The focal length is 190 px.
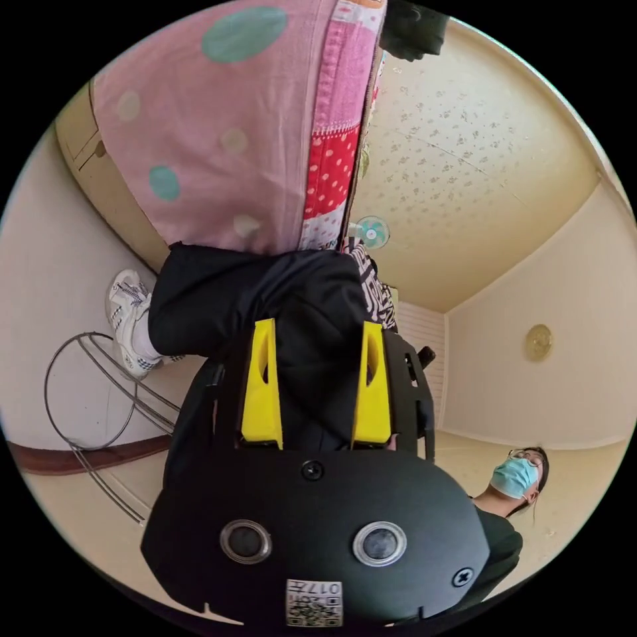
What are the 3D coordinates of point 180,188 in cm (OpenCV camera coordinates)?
(-21.5, -20.8, 18.7)

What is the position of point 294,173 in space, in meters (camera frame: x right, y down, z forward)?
(-0.033, -0.180, 0.177)

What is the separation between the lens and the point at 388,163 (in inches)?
59.29

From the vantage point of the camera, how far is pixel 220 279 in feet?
0.996

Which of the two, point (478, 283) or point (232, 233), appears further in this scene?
point (478, 283)

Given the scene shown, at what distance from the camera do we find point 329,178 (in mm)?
198

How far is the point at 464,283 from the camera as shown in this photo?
2901mm

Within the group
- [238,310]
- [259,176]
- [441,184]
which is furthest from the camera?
[441,184]

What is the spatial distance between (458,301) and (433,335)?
0.962 meters

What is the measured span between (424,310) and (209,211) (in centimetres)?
455.0

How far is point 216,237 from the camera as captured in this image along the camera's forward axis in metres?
0.296

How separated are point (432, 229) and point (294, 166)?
2.805m

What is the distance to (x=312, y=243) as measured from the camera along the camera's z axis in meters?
0.328

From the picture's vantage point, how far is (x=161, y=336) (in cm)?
30.2

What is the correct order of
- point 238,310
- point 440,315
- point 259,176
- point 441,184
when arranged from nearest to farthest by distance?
point 259,176 → point 238,310 → point 441,184 → point 440,315

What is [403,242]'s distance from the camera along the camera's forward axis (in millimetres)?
2549

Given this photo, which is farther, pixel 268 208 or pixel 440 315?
pixel 440 315

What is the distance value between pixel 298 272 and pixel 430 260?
3216mm

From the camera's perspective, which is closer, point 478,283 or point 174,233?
point 174,233

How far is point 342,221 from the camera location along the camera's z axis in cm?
33.0

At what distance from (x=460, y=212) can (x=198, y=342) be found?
2.875 meters

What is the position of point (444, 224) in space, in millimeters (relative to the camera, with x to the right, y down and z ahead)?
(1666, -1379, 2006)

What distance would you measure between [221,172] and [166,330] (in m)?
0.302
